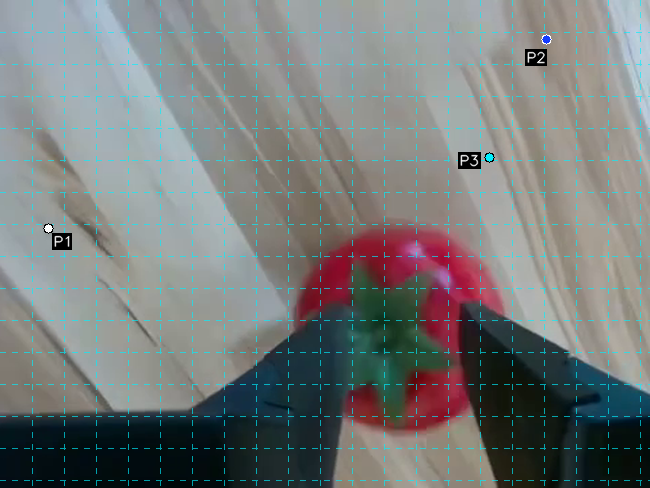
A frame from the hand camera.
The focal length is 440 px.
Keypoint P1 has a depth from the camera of 7.3 in.
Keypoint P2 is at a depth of 6.4 in.
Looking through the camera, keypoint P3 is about 6.8 in away.
